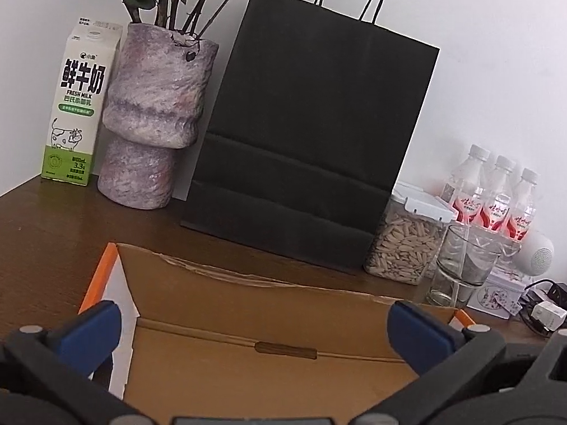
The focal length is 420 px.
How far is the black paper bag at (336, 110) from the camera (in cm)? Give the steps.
Real size ≈ 24.8 cm
Opposite edges: (224, 74), (410, 135)
Apparent size = √((410 − 224)² + (135 − 74)²) = 196 px
Distance = focal length × real size ÷ apparent size = 420 × 24.8 ÷ 196 = 53.1 cm
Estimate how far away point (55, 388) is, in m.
0.067
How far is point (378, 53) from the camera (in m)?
0.490
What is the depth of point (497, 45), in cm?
57.7
